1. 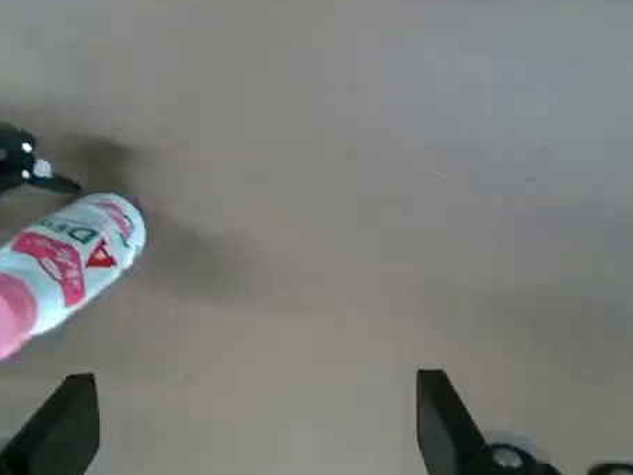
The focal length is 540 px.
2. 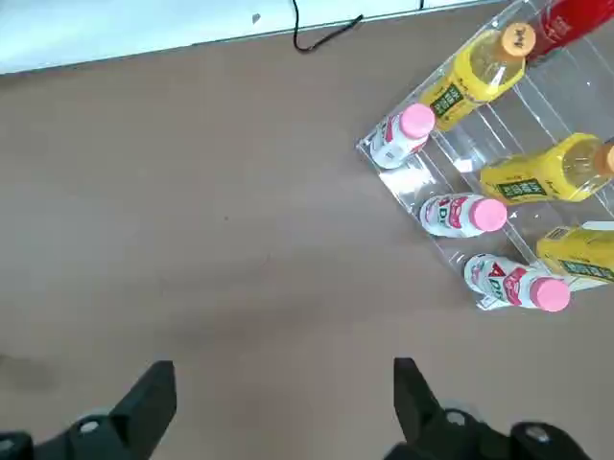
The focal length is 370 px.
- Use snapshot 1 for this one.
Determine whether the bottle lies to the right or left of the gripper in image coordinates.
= left
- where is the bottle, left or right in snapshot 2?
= right
